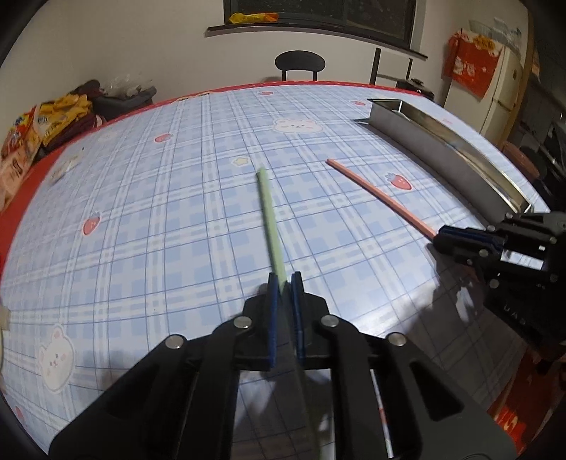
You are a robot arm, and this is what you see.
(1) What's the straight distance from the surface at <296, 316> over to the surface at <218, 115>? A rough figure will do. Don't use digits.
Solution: Twelve inches
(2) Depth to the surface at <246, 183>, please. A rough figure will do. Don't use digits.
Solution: Seven inches
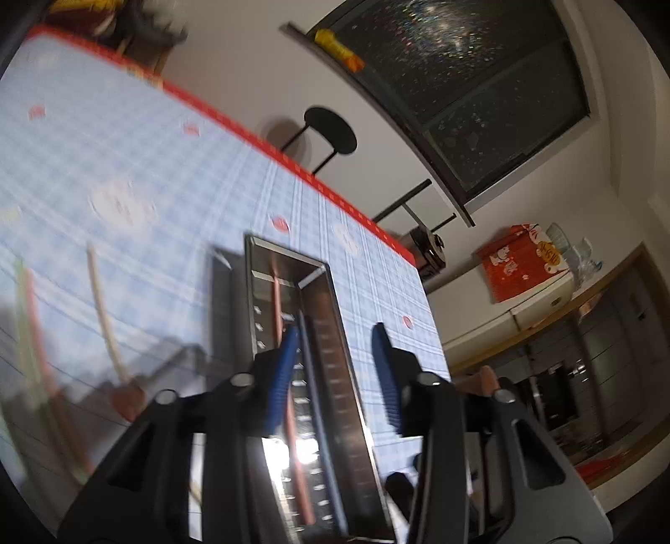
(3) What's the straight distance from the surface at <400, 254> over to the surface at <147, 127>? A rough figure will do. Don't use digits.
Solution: Twenty-one inches
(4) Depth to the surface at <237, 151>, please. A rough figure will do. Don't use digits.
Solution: Twelve inches
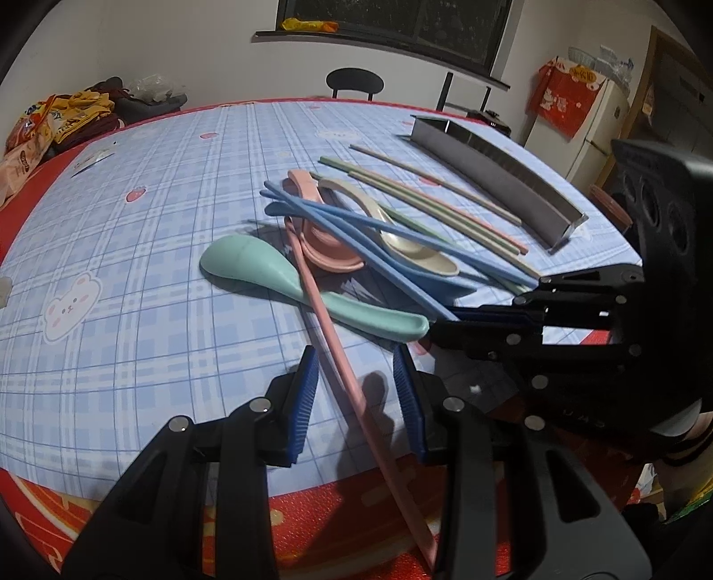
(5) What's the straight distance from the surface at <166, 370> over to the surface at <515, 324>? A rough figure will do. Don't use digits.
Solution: Seven inches
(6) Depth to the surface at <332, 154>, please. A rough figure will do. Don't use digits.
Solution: Twelve inches
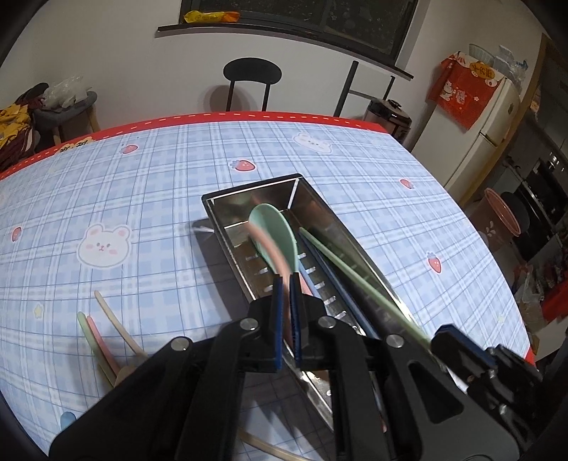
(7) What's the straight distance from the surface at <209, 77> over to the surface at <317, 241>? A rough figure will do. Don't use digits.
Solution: Forty-one inches
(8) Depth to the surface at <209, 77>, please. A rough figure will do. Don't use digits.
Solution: Thirty-two inches
